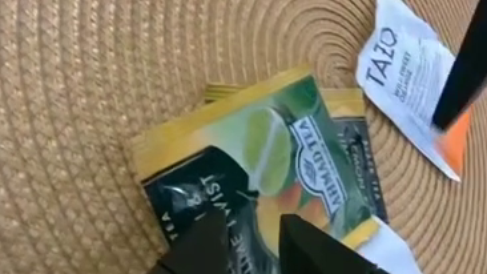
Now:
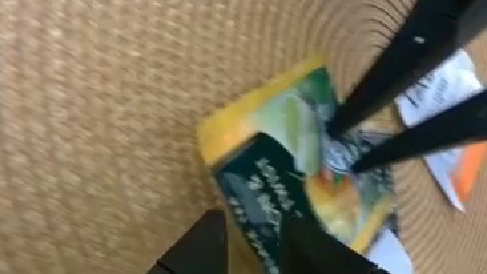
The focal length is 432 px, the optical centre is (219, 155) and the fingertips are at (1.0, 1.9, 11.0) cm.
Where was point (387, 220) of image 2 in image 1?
[373, 206]
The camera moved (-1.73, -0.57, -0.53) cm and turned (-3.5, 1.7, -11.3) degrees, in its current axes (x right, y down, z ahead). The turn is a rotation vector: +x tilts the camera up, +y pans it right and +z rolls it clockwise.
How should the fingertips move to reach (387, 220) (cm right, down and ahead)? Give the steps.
Same point in image 1: (373, 206)
Lens distortion: small
Corrected for the turn = (373, 206) rotated by (3.5, -1.7, 11.3) degrees = (348, 207)
Parallax in x = 348 - 387 = -39 px
Pixels from centre = 348 - 219 = 129 px
Depth = (focal length * move right - pixels from centre * move ahead) / parallax = (432 * (-1.73) - 129 * (-0.53)) / (-39) = (-747.36 - (-68.37)) / (-39) = -678.99 / (-39) = 17.4 cm
Right of the camera = (x - centre x) * depth / focal length = (387 - 219) * 17.4 / 432 = 6.8 cm
Down from the camera = (y - centre y) * depth / focal length = (220 - 155) * 17.4 / 432 = 2.6 cm
From the fingertips = (right, down, depth) - fingertips = (6.8, 2.6, 17.4) - (1.0, 1.9, 11.0) = (5.8, 0.7, 6.4) cm
Is that point where the fingertips would close? no
